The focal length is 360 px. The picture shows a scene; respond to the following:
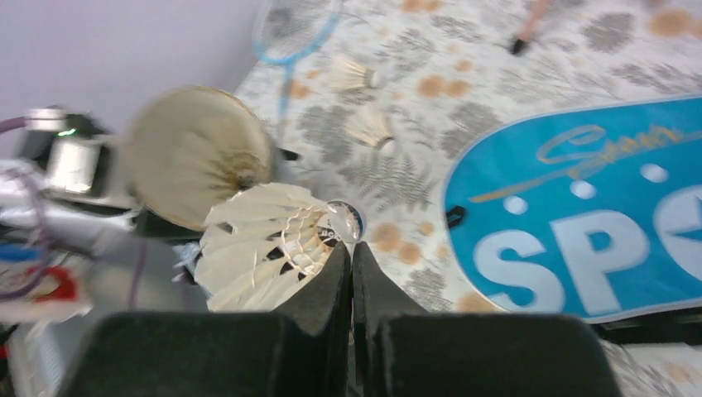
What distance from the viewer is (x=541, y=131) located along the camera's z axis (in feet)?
1.399

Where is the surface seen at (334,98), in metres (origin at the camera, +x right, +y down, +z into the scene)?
(-0.035, -0.178, 0.613)

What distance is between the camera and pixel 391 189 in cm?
50.8

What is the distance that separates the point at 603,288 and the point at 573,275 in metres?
0.027

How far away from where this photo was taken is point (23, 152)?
29.6 cm

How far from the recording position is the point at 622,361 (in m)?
0.340

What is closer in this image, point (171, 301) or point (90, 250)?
point (171, 301)

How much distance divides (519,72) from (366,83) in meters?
0.223

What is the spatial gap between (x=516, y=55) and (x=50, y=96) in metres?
0.760

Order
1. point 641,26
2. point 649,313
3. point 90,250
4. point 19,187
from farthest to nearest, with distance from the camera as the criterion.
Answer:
1. point 90,250
2. point 641,26
3. point 19,187
4. point 649,313

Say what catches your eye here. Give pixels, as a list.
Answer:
- shuttlecock (257, 244)

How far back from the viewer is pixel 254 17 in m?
0.785

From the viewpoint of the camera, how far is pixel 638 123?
384 millimetres

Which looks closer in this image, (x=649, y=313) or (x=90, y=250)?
(x=649, y=313)

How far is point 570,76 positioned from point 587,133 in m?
0.094

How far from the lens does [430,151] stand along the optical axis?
1.643 ft

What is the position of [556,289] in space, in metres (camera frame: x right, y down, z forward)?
(0.209, 0.090, 0.368)

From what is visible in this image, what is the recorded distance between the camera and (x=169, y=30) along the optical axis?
68.4 centimetres
